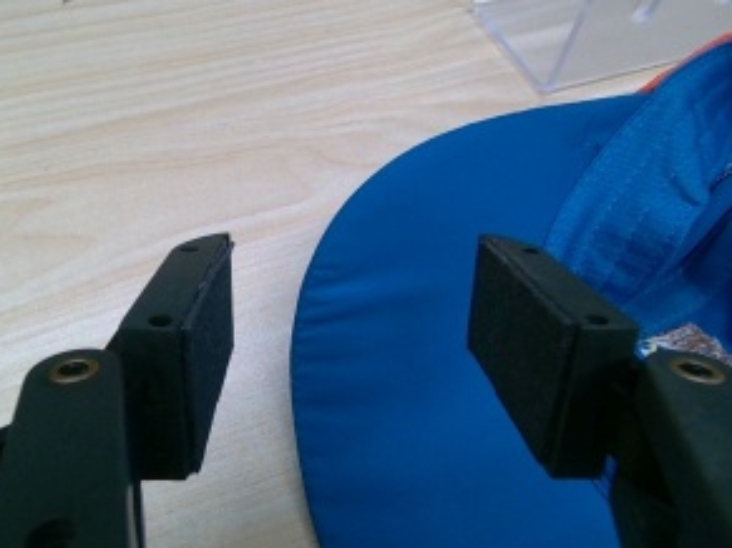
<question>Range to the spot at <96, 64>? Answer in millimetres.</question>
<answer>216 mm.</answer>
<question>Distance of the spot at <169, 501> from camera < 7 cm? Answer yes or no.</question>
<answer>No</answer>
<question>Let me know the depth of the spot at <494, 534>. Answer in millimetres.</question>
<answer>Estimated at 135 mm.</answer>
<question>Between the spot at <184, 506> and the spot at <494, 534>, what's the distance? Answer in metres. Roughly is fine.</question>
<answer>The distance is about 0.08 m.</answer>
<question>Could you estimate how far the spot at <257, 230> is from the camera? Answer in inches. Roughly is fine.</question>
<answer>Estimated at 7 in.</answer>
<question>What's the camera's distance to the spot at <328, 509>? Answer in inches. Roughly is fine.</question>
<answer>It's roughly 5 in from the lens.</answer>
